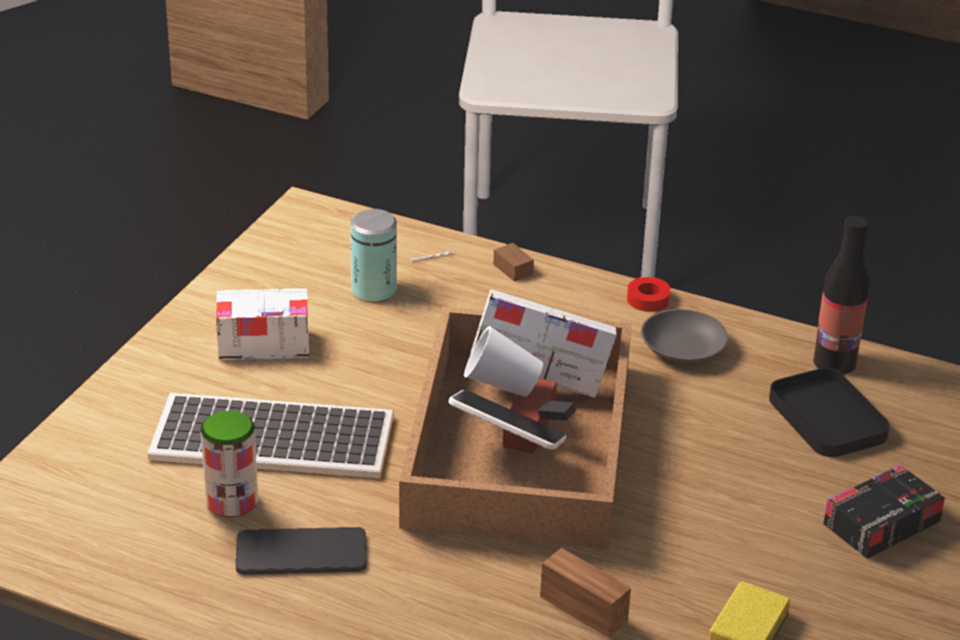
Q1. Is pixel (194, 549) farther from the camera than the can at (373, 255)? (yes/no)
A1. no

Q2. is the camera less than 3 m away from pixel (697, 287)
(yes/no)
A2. no

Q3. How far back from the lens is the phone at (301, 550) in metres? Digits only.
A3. 2.41

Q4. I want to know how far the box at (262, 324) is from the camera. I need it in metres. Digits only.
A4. 2.71

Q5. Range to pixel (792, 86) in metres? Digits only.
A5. 5.05

